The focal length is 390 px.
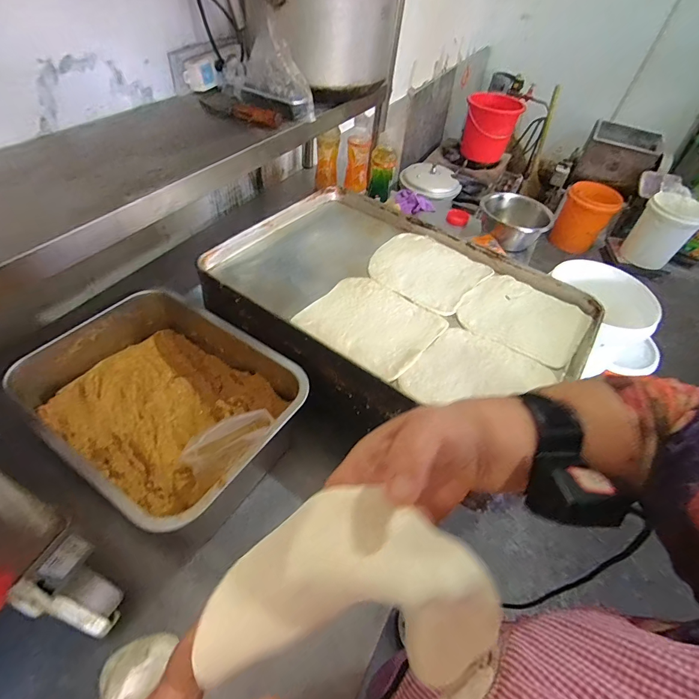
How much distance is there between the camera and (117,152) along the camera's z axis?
2.076 ft

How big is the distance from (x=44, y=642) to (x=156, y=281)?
0.747m

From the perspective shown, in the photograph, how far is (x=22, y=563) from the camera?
0.278 m

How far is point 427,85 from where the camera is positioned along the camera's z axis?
6.875ft

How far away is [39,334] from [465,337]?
822 mm

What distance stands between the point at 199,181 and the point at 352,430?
2.539ft

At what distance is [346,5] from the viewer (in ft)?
2.414

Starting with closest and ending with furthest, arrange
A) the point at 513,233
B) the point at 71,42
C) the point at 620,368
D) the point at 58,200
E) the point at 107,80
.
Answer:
the point at 58,200 → the point at 71,42 → the point at 107,80 → the point at 513,233 → the point at 620,368

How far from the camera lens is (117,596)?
0.441 meters

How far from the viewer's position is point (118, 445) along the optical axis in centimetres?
55.8

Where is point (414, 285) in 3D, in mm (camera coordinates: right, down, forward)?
(116, -114, 694)

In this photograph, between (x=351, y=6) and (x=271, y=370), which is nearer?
(x=271, y=370)

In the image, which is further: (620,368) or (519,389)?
(620,368)

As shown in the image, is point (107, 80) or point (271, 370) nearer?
point (271, 370)

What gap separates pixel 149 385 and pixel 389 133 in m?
2.046

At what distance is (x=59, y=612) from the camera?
1.271ft

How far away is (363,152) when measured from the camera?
1.118 meters

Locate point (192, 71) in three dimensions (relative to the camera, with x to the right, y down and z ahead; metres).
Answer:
(-0.323, -0.572, 0.798)

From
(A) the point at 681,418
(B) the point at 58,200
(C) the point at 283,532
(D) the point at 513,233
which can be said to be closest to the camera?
(C) the point at 283,532

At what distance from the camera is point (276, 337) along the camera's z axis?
597mm

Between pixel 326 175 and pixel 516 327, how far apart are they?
2.647ft

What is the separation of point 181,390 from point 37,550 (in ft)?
1.142

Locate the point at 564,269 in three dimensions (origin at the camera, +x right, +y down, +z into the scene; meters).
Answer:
(0.701, -0.260, 1.269)
